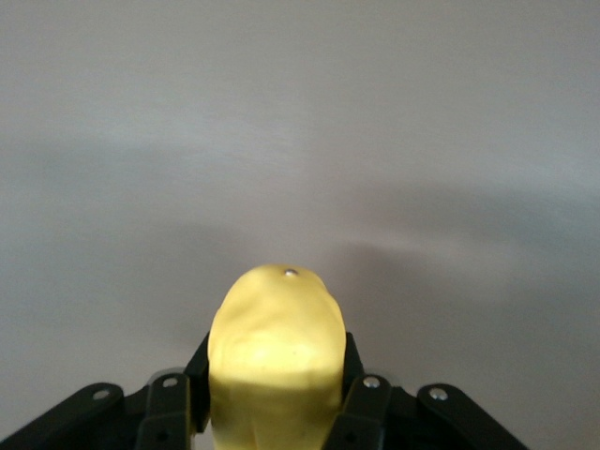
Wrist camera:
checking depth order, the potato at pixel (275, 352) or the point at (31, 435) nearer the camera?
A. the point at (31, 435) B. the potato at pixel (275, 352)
A
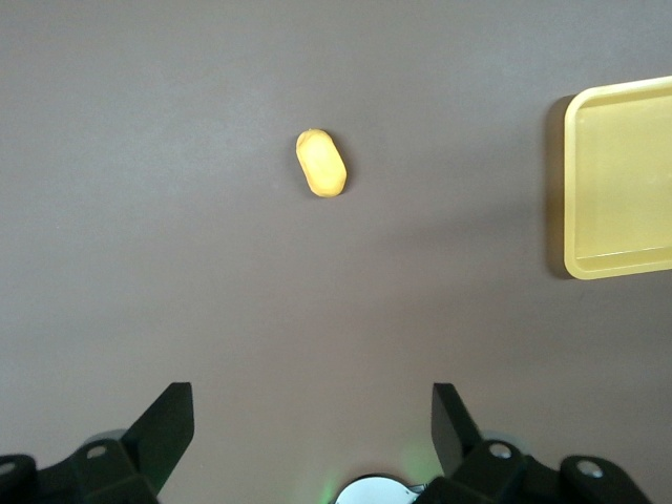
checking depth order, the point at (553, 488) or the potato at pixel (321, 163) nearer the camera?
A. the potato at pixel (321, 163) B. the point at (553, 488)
B
